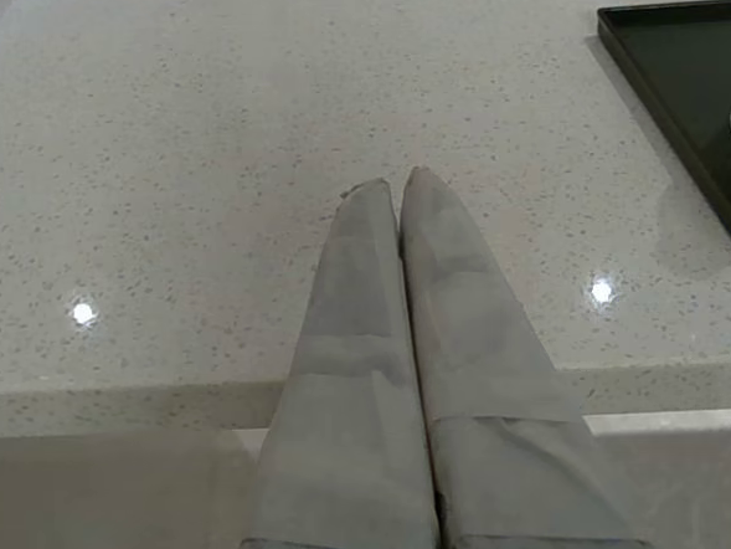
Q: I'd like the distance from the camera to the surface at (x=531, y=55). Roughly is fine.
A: Roughly 56 centimetres.
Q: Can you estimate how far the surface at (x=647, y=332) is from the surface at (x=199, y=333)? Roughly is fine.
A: roughly 21 centimetres
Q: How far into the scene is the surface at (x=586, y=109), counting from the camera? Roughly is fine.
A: Roughly 52 centimetres from the viewpoint.
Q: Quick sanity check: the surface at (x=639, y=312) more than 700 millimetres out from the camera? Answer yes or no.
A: No.
